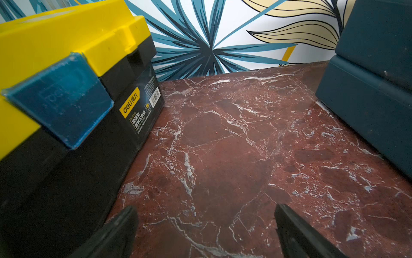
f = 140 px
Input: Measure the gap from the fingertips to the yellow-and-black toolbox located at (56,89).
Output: 5.7 inches
